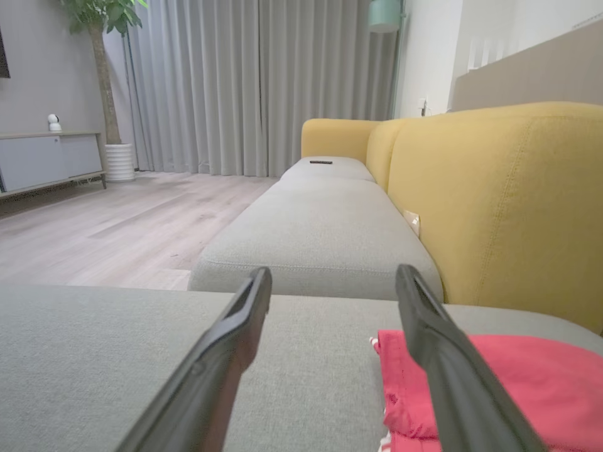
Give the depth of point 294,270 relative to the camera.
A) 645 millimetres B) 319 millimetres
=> A) 645 millimetres
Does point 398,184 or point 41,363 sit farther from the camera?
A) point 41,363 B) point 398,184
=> B) point 398,184
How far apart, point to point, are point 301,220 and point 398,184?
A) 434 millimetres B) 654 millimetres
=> B) 654 millimetres
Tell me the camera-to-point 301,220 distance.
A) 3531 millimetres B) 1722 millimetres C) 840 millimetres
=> C) 840 millimetres
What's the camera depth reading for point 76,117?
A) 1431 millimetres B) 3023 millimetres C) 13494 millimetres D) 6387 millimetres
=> B) 3023 millimetres
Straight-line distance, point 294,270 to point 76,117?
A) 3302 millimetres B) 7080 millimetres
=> A) 3302 millimetres
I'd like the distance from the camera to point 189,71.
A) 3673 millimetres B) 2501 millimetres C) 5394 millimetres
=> A) 3673 millimetres
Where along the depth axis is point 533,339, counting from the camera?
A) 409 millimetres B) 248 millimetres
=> B) 248 millimetres
